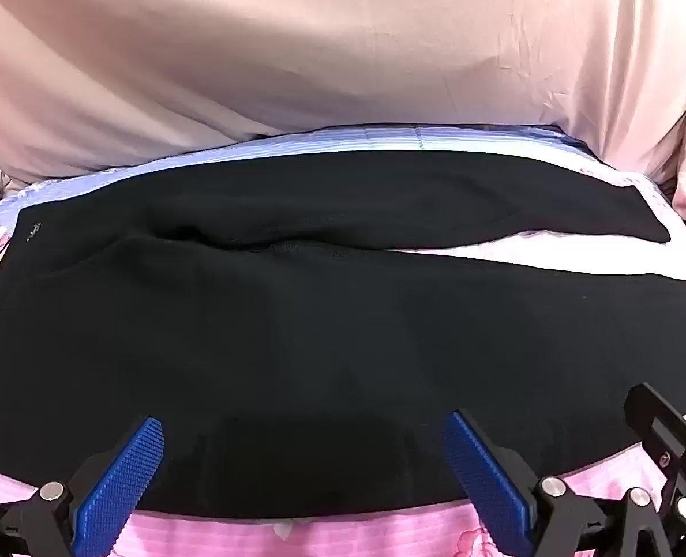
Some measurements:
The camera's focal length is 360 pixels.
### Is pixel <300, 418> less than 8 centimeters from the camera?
no

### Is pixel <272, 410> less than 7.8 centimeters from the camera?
no

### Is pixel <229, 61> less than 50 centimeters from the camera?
yes

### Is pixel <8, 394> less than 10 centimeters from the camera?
no

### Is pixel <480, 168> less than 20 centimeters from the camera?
no

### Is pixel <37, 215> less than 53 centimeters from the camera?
yes

